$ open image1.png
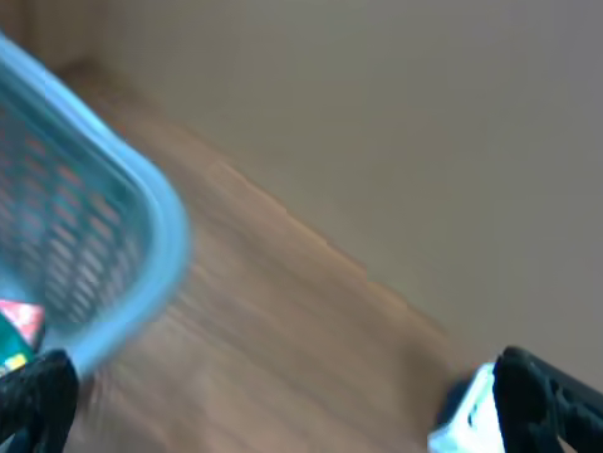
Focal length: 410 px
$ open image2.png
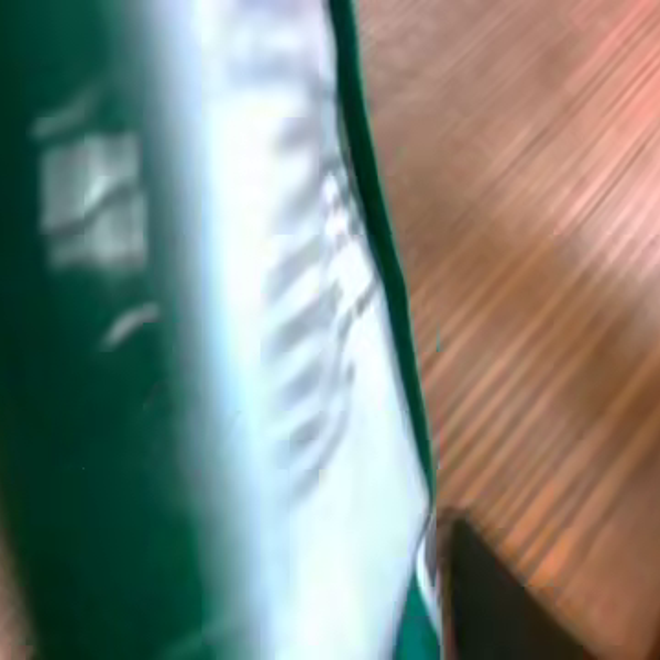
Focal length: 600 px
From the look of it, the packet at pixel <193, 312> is 15.4 centimetres from the camera.
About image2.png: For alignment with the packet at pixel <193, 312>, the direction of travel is left.
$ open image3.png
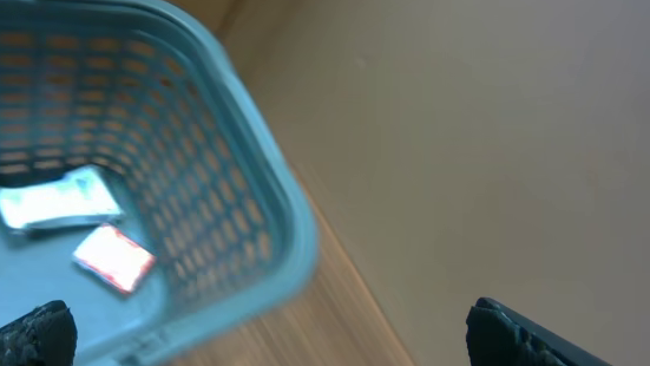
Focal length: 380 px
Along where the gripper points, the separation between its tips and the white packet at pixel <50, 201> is 31.2 centimetres.
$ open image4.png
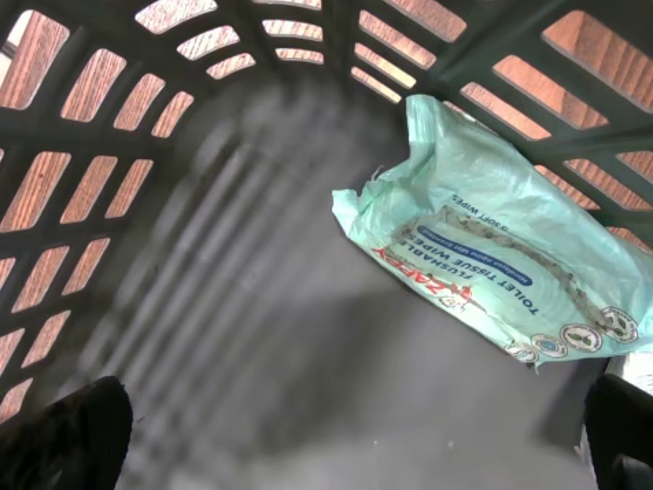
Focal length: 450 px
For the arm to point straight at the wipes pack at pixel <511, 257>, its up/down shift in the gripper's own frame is 0.1 centimetres up.
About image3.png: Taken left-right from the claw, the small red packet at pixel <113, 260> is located 18.5 centimetres to the left.
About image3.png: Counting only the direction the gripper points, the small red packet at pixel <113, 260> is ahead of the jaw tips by 28.8 centimetres.
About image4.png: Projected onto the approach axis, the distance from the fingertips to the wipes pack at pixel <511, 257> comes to 6.4 centimetres.
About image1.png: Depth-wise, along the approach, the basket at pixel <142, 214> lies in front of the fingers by 15.8 centimetres.
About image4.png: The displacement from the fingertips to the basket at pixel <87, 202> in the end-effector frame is 8.7 centimetres to the left, 2.2 centimetres up and 6.2 centimetres forward.
